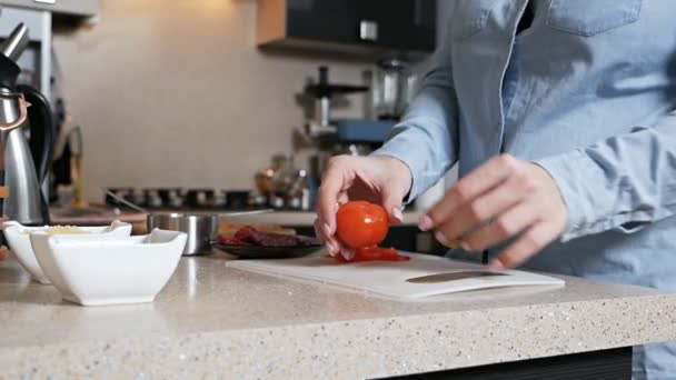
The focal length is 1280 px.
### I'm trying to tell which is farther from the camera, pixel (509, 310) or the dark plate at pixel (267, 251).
the dark plate at pixel (267, 251)

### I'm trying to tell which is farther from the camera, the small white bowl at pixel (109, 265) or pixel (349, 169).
pixel (349, 169)

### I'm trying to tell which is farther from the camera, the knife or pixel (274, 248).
pixel (274, 248)

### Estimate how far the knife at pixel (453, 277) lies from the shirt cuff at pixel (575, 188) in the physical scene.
0.17 meters

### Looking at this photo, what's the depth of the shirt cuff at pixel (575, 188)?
1.24 meters

